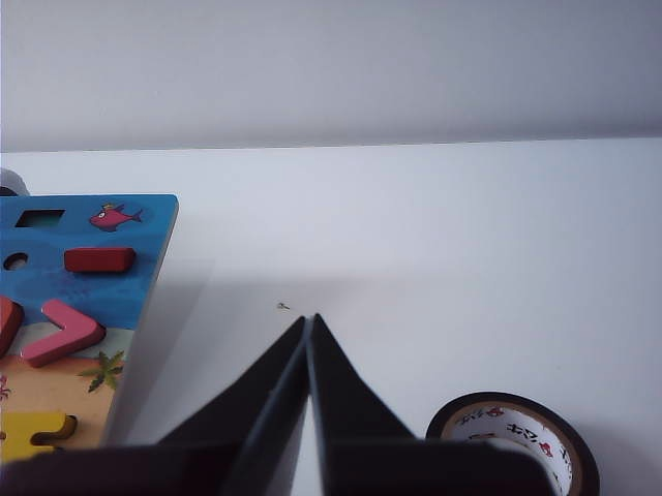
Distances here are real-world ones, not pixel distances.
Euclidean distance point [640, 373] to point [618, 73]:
39 centimeters
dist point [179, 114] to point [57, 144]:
16 centimeters
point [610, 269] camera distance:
31 centimeters
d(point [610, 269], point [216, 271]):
27 centimeters
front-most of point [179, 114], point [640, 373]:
point [640, 373]
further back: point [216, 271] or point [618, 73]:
point [618, 73]
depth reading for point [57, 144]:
58 centimeters
